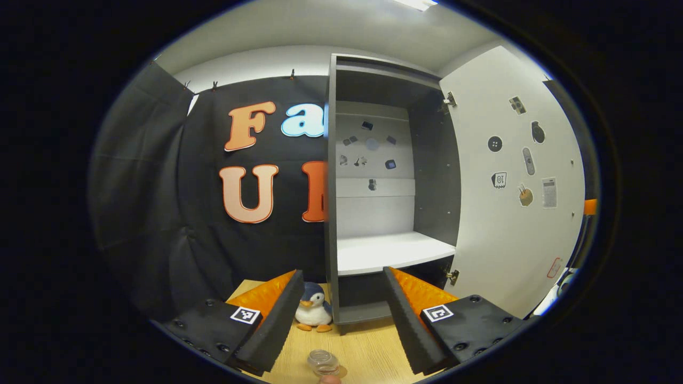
**Question:** For pixel (248, 158) and pixel (443, 306), how much farther from the camera is the first (centimeters)?
**Answer:** Roughly 65.1 cm.

**Question:** Estimate the camera's range to pixel (444, 98). In centimeters, please.
**Answer:** Roughly 39.0 cm.

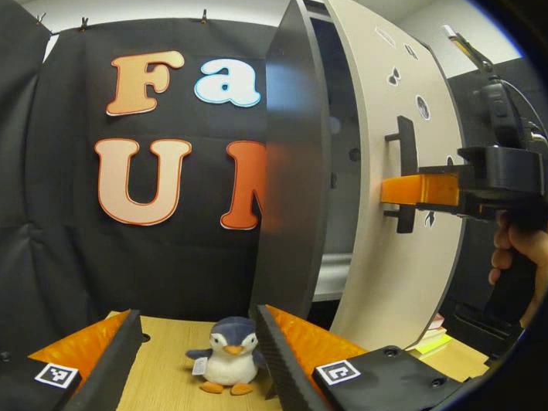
**Question:** For pixel (114, 35) and the cabinet at (293, 174), how much farther from the camera is the first (centimeters)?
**Answer:** Roughly 14.2 cm.

**Question:** Estimate the camera's range to pixel (115, 170). In centimeters, please.
**Answer:** Roughly 62.3 cm.

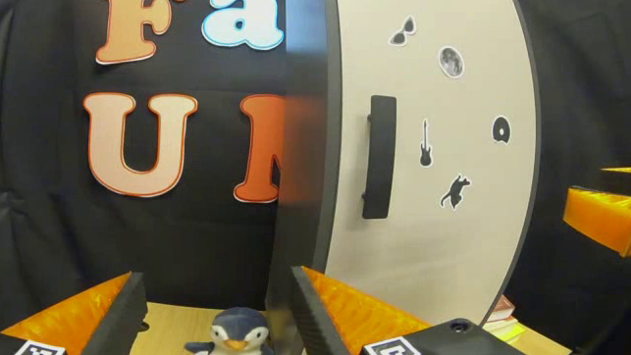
**Question:** For pixel (216, 321) and pixel (84, 317), how much farther from the camera is the first (centimeters)?
**Answer:** Roughly 38.8 cm.

**Question:** Estimate the camera's range to pixel (332, 116). In centimeters, please.
**Answer:** Roughly 34.9 cm.

